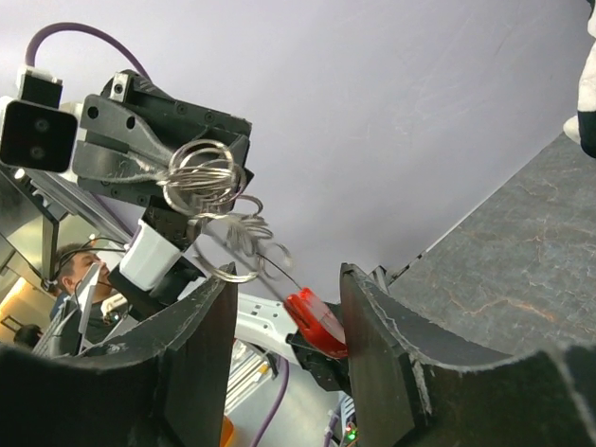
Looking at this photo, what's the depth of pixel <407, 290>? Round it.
67 cm, roughly.

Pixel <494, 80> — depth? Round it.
Pixel <494, 80> sits about 68 cm away.

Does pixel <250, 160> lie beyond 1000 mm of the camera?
No.

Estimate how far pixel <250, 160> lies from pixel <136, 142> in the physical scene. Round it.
It's about 54 cm.

